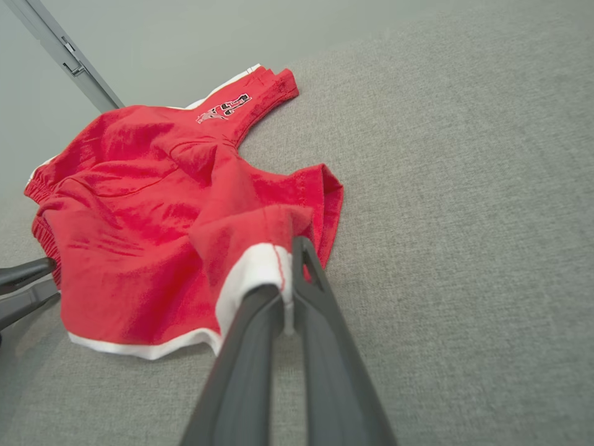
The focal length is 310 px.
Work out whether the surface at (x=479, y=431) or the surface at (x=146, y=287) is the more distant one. Of the surface at (x=479, y=431) and the surface at (x=146, y=287), the one with the larger depth is the surface at (x=146, y=287).
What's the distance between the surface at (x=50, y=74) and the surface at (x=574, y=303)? The distance from the surface at (x=50, y=74) to the surface at (x=574, y=303) is 91.0 cm.
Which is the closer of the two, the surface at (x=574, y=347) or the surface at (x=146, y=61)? Of the surface at (x=574, y=347) and the surface at (x=146, y=61), the one in front from the camera's view is the surface at (x=574, y=347).
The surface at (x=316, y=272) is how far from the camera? The distance between the lens and the surface at (x=316, y=272) is 8.4 cm.
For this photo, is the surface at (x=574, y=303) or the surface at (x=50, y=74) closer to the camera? Of the surface at (x=50, y=74) and the surface at (x=574, y=303), the one nearer the lens is the surface at (x=574, y=303).
